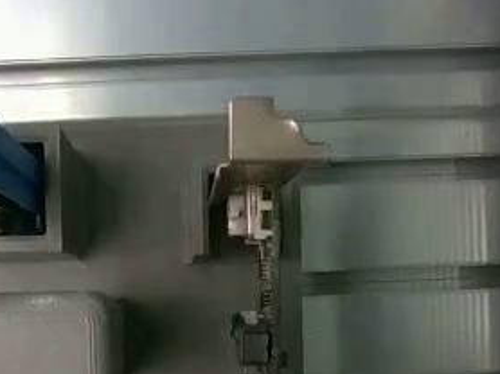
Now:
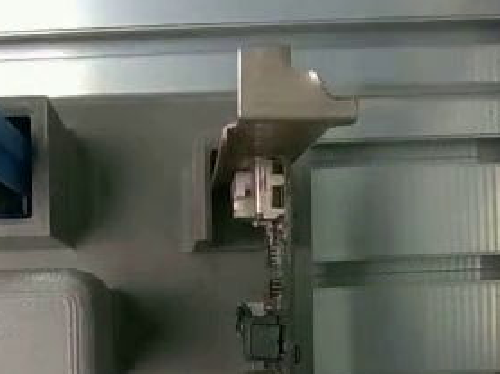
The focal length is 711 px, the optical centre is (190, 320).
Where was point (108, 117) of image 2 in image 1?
[114, 139]
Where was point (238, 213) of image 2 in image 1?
[232, 231]
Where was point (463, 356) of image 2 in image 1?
[441, 359]
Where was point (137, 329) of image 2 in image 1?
[142, 335]
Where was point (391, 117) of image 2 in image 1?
[375, 139]
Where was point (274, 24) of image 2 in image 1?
[267, 52]
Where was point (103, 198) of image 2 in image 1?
[109, 214]
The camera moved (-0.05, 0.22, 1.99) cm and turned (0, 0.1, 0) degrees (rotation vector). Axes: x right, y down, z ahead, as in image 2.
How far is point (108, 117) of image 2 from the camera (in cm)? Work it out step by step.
Same point in image 1: (114, 139)
Lens distortion: small
With the camera's turn undone = (114, 139) rotated by (0, -0.1, 0) degrees = (113, 139)
Disparity in y = 139 − 117 = 22 px
Pixels from centre = 139 − 320 = -181 px
Depth = (focal length × move down − pixels from centre × move ahead) ÷ disparity = (711 × 0.22 − (-181) × 1.99) ÷ 22 = (156.42 − (-360.19)) ÷ 22 = 516.61 ÷ 22 = 23.5 cm
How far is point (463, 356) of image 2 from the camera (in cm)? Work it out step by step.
Same point in image 1: (441, 359)
Lens distortion: small
With the camera's turn undone = (441, 359) rotated by (0, -0.1, 0) degrees = (440, 359)
Disparity in x = 440 − 463 = -23 px
Pixels from centre = 440 − 190 = 250 px
Depth = (focal length × move right − pixels from centre × move ahead) ÷ disparity = (711 × (-0.05) − 250 × 1.99) ÷ (-23) = (-35.55 − 497.5) ÷ (-23) = -533.05 ÷ (-23) = 23.2 cm
